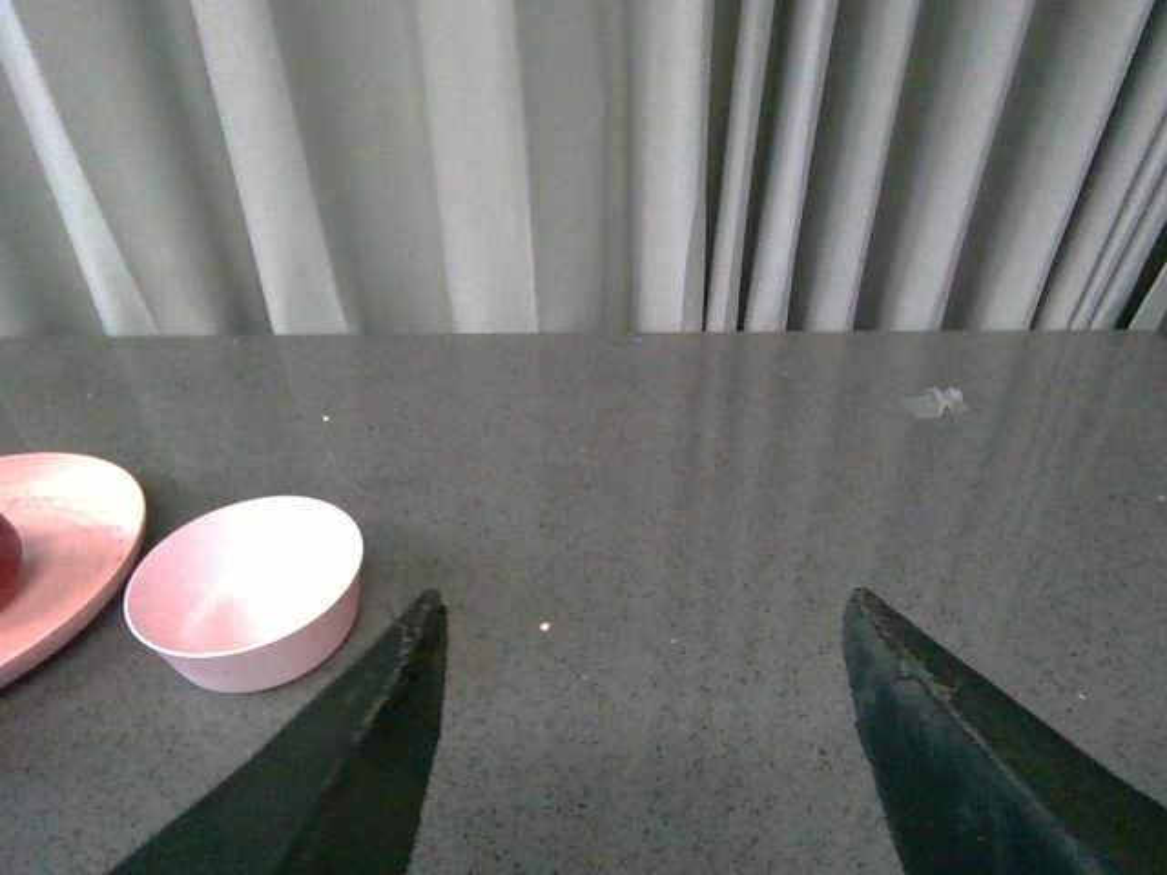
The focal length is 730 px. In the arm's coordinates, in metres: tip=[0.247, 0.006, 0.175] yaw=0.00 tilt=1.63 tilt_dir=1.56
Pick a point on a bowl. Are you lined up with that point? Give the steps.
Bowl: pixel (243, 591)
Going straight down, the gripper lands: below the picture
Error right in the picture ~ -0.214 m
Error up in the picture ~ 0.262 m
Picture right, in the arm's axes = (cos(yaw), sin(yaw)) = (cos(0.00), sin(0.00)) = (1.000, 0.000)
Picture up, in the arm's axes = (-sin(yaw), cos(yaw)) = (0.000, 1.000)
Move = error right * picture right + error up * picture up = -0.214 * (1.000, 0.000) + 0.262 * (0.000, 1.000) = (-0.214, 0.262) m
Target = tip + move = (0.247, 0.006) + (-0.214, 0.262) = (0.033, 0.268) m
Distance to move = sqrt((-0.214)**2 + 0.262**2) = 0.338 m
Lined up (within 0.02 m)? 0.338 >= 0.02, so no
